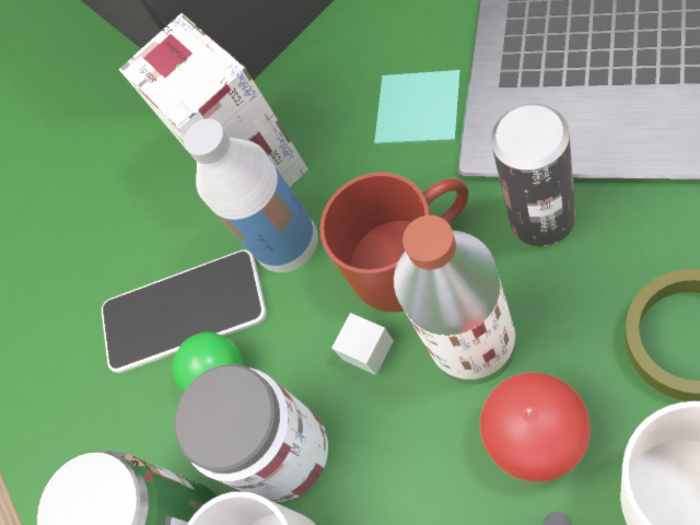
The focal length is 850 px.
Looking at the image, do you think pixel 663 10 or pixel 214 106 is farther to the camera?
pixel 663 10

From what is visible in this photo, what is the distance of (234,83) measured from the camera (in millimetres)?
648

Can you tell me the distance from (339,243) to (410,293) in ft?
0.55

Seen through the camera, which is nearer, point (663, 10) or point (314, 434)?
point (314, 434)

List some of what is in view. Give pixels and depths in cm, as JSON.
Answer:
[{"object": "jar", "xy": [251, 433], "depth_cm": 56.2}, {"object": "phone", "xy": [182, 311], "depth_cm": 74.8}, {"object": "bottle", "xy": [455, 301], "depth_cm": 52.8}]

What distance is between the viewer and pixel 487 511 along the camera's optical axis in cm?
62.0

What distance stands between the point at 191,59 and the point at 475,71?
257 mm

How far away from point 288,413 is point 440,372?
0.14m

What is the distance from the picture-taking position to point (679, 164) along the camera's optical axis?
0.68 metres

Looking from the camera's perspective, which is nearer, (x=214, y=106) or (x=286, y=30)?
(x=214, y=106)

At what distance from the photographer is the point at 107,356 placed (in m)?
0.75

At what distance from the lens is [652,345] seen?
0.64 meters

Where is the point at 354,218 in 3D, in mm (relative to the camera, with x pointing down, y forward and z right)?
(-37, 704, 4)

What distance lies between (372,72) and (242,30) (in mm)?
129

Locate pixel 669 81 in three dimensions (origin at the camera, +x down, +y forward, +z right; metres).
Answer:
(-0.150, 0.706, 0.265)

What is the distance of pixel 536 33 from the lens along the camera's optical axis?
0.76 meters

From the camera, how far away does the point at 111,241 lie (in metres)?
0.81

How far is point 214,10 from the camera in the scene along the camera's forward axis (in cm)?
75.5
